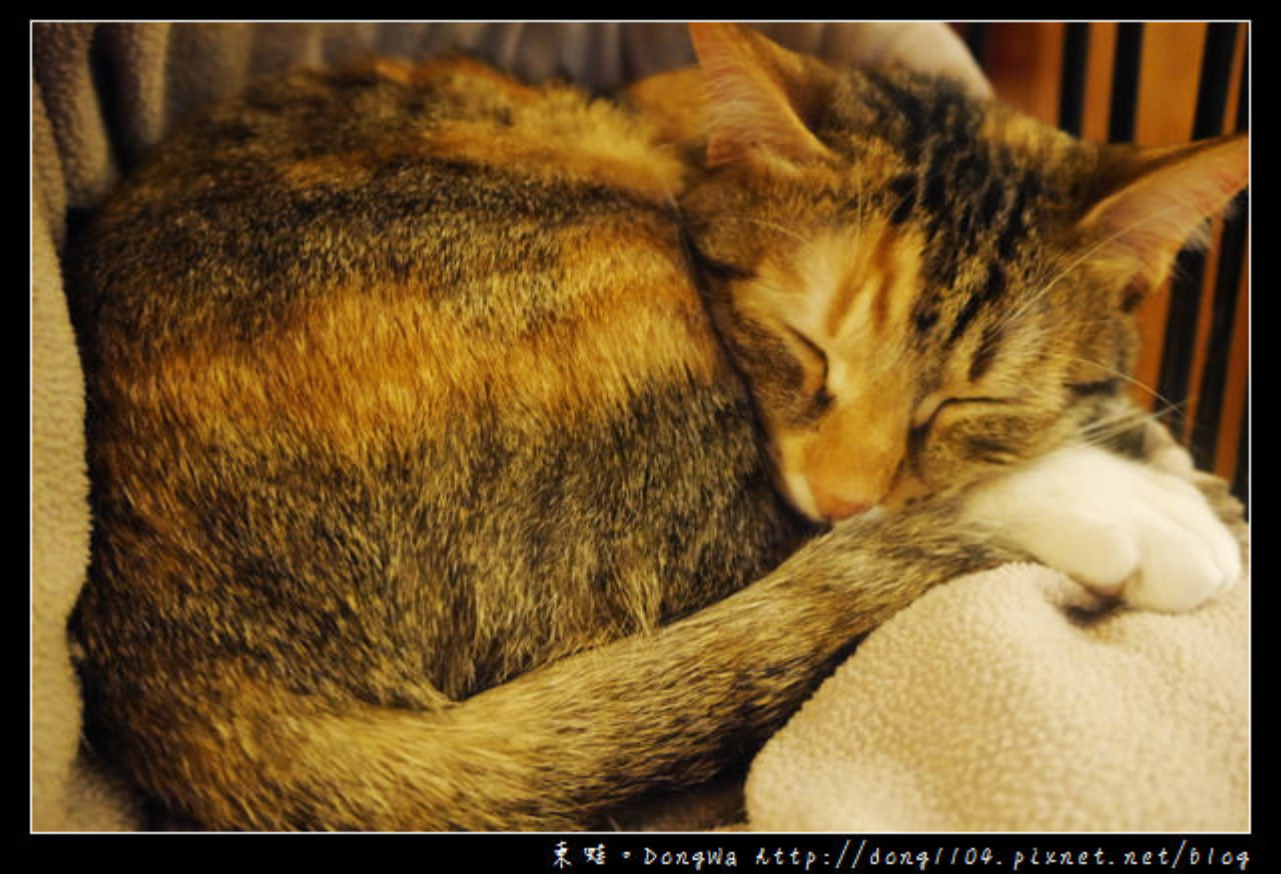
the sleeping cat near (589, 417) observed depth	11.1 in
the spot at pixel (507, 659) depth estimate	11.0 in
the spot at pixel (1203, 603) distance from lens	11.7 in
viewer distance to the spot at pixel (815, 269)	12.0 in
